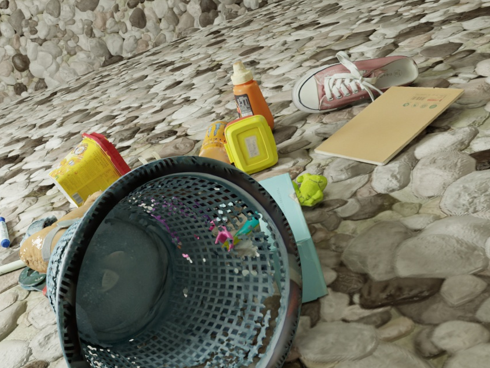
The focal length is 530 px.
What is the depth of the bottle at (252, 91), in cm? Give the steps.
Opposite edges: (239, 61), (271, 129)
Physical span ≈ 14.6 cm
Span in pixels = √((271 − 239)² + (129 − 61)²) = 75 px
Depth = focal length × physical span / span in pixels = 530 × 14.6 / 75 = 103.2 cm
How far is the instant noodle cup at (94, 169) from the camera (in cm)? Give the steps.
Opposite edges: (58, 188), (114, 146)
Physical span ≈ 13.6 cm
Span in pixels = √((114 − 58)² + (188 − 146)²) = 70 px
Depth = focal length × physical span / span in pixels = 530 × 13.6 / 70 = 103.0 cm
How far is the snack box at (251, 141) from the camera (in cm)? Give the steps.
Opposite edges: (240, 118), (258, 172)
Physical span ≈ 9.7 cm
Span in pixels = √((258 − 240)² + (172 − 118)²) = 57 px
Depth = focal length × physical span / span in pixels = 530 × 9.7 / 57 = 90.2 cm
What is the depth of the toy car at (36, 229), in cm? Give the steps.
Opposite edges: (21, 241), (57, 218)
Physical span ≈ 7.3 cm
Span in pixels = √((57 − 21)² + (241 − 218)²) = 43 px
Depth = focal length × physical span / span in pixels = 530 × 7.3 / 43 = 90.0 cm
